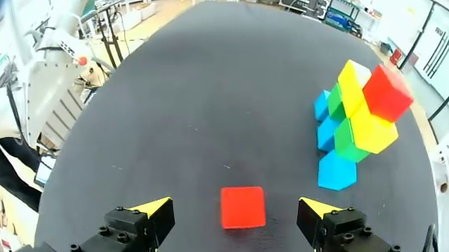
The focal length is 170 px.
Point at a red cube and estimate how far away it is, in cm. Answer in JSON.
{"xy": [242, 211], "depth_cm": 11.2}
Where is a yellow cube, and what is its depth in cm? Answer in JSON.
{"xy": [375, 133], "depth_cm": 10.2}
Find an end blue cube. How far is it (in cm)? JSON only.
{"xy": [337, 172], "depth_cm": 14.0}
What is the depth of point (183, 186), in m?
0.14
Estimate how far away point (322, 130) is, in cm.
18.4
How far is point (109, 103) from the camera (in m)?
0.18
